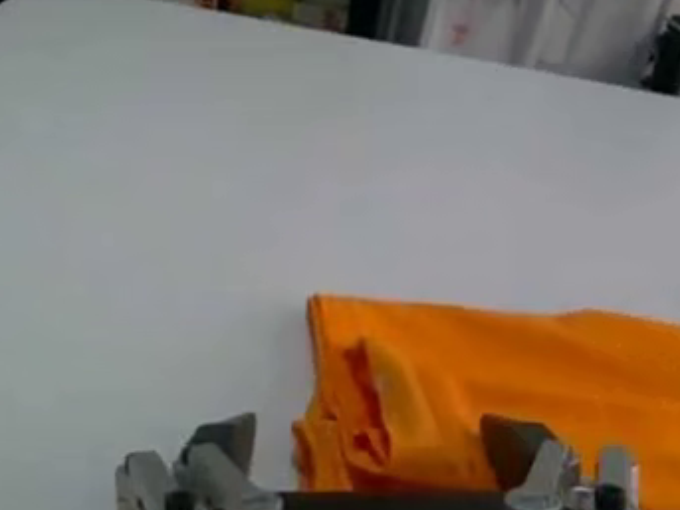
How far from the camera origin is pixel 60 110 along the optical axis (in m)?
0.402

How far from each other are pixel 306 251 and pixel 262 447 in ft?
0.403

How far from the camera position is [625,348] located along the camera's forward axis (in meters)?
0.284

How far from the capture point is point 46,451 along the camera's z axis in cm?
20.8

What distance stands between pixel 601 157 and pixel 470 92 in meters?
0.125

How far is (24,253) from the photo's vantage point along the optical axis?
286 millimetres

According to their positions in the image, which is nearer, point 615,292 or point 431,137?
point 615,292

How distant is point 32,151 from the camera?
355mm

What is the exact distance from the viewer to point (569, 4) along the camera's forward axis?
68.38 inches

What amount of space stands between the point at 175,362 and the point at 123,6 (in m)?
0.429

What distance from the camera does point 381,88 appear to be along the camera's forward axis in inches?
20.76

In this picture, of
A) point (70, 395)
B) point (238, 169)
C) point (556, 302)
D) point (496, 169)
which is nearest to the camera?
point (70, 395)

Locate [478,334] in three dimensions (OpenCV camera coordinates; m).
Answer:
(0.060, 0.034, 0.282)

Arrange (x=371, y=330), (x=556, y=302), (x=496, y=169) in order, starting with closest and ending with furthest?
(x=371, y=330), (x=556, y=302), (x=496, y=169)

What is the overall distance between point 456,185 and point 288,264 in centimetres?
14.9

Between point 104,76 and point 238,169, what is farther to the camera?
point 104,76

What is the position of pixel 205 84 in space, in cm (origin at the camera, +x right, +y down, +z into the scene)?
(-9.6, -12.2, 47.1)

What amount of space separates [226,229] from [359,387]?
12.5 centimetres

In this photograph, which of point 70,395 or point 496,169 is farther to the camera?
point 496,169

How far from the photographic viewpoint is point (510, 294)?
0.326 m

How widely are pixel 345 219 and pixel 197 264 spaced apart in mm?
92

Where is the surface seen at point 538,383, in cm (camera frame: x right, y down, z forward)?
(8.4, 5.5, 27.5)

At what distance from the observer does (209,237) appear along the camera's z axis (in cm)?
32.1
